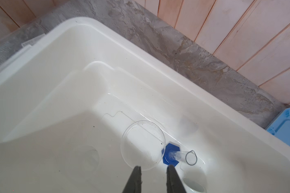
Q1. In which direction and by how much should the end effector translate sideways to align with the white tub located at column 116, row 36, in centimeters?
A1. left: 4.5 centimeters

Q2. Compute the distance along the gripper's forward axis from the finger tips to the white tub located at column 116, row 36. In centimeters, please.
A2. ~12.6 centimeters

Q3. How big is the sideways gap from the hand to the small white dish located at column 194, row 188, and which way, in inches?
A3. right: 2.9 inches

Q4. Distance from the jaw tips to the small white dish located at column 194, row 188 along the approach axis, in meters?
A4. ~0.084 meters

